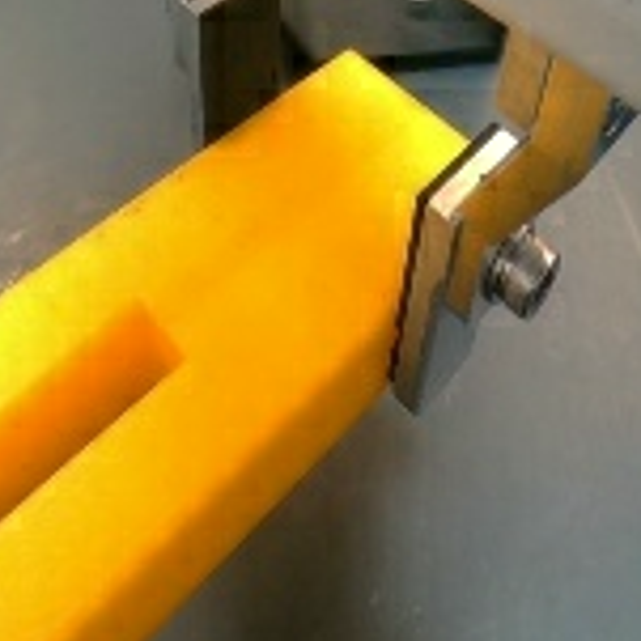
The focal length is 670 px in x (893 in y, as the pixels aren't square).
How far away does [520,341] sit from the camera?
8.34 inches

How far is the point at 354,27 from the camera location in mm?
279

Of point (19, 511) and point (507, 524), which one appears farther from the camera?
point (507, 524)

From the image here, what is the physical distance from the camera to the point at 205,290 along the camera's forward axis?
12.0cm

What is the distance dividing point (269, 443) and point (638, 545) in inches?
4.82

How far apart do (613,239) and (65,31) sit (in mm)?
227

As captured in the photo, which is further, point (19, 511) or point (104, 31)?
point (104, 31)

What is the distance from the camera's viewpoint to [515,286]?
0.347 ft

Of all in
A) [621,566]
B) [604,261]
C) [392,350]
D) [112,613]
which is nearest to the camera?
[112,613]

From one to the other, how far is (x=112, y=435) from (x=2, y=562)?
0.071 feet

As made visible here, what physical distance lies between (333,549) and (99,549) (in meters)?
0.092

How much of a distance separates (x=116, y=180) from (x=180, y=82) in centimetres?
4.7

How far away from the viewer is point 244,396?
0.359 feet

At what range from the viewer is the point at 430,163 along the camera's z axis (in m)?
0.143

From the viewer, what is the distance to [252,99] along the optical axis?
15.0 cm

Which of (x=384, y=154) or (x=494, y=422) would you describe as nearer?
(x=384, y=154)

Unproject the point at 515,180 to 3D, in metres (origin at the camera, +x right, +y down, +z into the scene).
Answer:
(0.029, -0.015, 0.102)

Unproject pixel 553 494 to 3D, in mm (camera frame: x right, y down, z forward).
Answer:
(65, 37, 186)

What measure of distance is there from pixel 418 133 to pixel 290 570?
8.8cm

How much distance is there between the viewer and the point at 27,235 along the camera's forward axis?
228 mm

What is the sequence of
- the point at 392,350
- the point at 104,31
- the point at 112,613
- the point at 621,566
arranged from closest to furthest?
the point at 112,613 → the point at 392,350 → the point at 621,566 → the point at 104,31

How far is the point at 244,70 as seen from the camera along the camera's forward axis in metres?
0.143

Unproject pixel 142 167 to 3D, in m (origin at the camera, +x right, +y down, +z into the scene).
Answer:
(-0.066, -0.042, 0.247)
